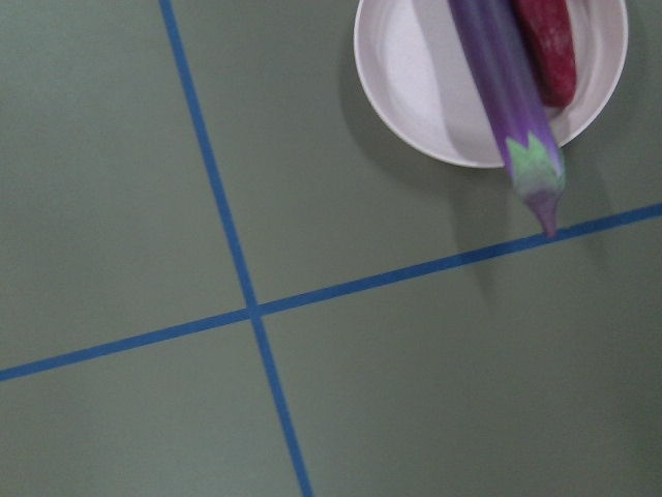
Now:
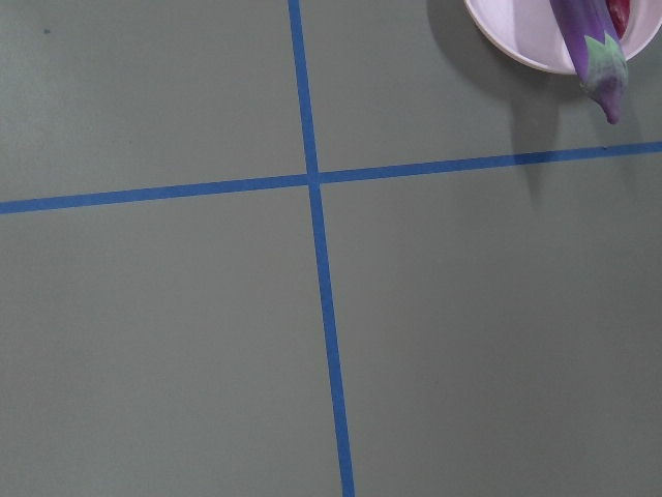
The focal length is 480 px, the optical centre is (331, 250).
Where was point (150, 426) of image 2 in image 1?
out of view
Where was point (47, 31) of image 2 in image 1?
out of view
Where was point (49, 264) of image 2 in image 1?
[44, 421]
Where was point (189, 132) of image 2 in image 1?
[134, 284]
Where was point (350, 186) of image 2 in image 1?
[292, 314]
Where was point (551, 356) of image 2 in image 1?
[521, 460]
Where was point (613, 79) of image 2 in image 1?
[542, 192]
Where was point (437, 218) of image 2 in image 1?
[384, 334]
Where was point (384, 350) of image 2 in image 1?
[349, 469]
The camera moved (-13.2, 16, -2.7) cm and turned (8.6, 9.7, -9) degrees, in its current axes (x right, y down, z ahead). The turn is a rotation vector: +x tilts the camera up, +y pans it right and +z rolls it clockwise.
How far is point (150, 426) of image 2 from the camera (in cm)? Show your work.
Same point in image 1: out of view, so can't triangulate
Estimated depth ≈ 38.8 cm
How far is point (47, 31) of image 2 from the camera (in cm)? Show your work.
Same point in image 1: out of view, so can't triangulate
Estimated depth ≈ 41.6 cm
